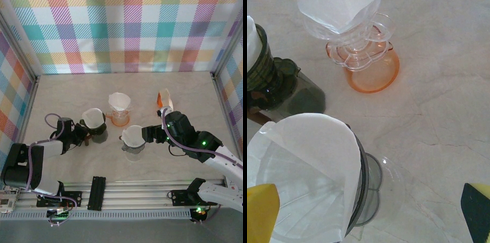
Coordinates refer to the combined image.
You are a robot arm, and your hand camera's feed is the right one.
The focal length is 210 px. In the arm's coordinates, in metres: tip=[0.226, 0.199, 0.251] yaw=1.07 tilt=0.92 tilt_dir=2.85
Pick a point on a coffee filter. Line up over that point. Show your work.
Coffee filter: at (307, 157)
Going straight down, the gripper lands at: (414, 206)
Gap right in the picture ≈ -0.081 m
Gap up in the picture ≈ 0.040 m
Picture right, in the arm's axes = (cos(yaw), sin(yaw)) = (cos(1.07), sin(1.07)) = (0.480, 0.877)
Picture up, in the arm's axes = (-sin(yaw), cos(yaw)) = (-0.877, 0.480)
Move = gap right × picture right + gap up × picture up = -0.081 × (0.480, 0.877) + 0.040 × (-0.877, 0.480) = (-0.074, -0.052) m
Goal = tip + move = (0.226, 0.199) + (-0.074, -0.052) = (0.152, 0.147) m
Length of the move = √((-0.074)² + (-0.052)²) = 0.090 m
Lined up before moving (within 0.02 m)? 0.090 ≥ 0.02, so no
